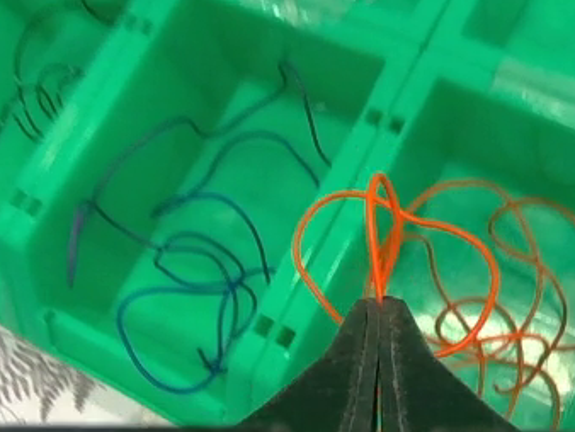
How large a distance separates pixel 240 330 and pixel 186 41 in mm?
136

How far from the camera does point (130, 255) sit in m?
0.343

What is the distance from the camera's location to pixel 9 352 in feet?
1.188

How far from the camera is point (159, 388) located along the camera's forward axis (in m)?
0.287

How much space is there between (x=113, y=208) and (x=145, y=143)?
0.107 feet

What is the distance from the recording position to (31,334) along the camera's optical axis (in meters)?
0.316

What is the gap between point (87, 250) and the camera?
315 millimetres

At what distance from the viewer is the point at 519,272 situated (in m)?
0.293

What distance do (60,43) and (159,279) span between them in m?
0.155

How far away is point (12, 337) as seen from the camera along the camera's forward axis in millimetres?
364

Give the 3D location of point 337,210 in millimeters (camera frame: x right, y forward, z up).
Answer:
(19, 248, 2)

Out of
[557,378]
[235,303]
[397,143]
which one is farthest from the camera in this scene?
[235,303]

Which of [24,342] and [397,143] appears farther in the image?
[24,342]

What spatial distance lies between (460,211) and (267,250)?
9.5 cm

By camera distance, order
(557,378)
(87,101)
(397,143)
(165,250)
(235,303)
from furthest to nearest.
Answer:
(165,250) > (235,303) > (87,101) > (557,378) > (397,143)

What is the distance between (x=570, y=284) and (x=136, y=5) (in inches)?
8.98

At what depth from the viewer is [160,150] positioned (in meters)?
0.329

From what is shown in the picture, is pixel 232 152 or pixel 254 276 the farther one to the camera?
pixel 232 152

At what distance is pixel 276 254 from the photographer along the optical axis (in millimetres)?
329

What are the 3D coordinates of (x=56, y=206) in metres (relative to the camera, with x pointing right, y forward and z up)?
(-0.093, 0.289, 0.004)

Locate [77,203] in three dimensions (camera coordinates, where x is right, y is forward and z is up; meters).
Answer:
(-0.087, 0.297, 0.005)

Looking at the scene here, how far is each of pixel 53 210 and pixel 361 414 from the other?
0.760ft

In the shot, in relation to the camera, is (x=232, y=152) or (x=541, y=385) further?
(x=232, y=152)
